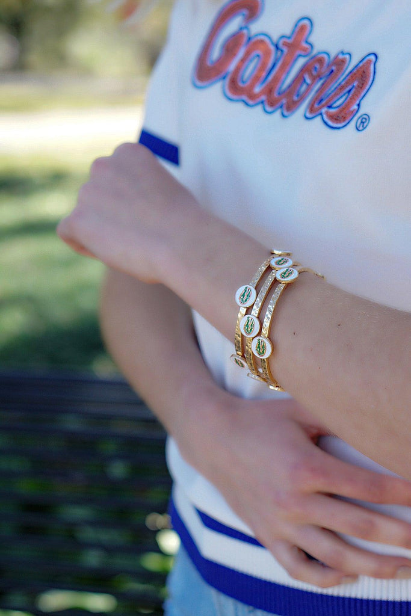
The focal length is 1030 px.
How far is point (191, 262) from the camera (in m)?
0.543
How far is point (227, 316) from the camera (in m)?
0.525
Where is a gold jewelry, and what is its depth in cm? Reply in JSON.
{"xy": [246, 303], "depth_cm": 51.0}
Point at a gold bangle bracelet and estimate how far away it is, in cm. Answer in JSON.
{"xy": [268, 318], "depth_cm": 50.2}
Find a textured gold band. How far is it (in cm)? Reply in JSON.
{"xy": [256, 314], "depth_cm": 50.7}
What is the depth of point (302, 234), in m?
0.561
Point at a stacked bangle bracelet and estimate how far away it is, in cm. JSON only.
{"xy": [252, 322], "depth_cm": 50.6}
